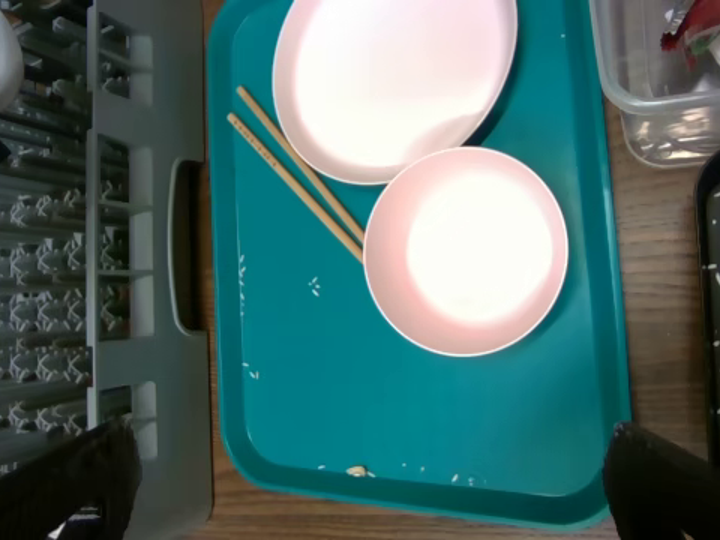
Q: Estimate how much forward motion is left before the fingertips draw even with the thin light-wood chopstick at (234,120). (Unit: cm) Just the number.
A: 35.9
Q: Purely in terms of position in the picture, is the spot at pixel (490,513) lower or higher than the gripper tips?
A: lower
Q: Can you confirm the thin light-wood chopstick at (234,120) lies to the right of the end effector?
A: no
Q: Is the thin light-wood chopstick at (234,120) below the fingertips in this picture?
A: no
